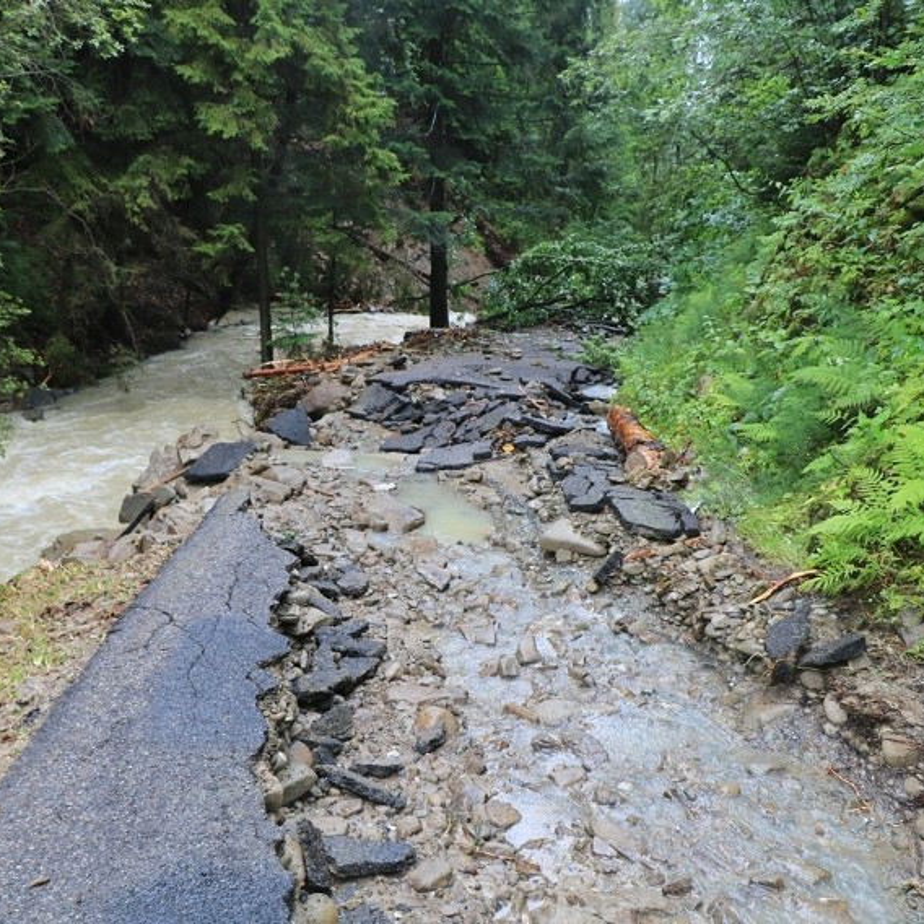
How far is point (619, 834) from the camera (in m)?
3.20
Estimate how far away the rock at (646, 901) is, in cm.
287.3
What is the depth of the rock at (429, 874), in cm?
293.2
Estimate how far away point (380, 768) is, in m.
3.54
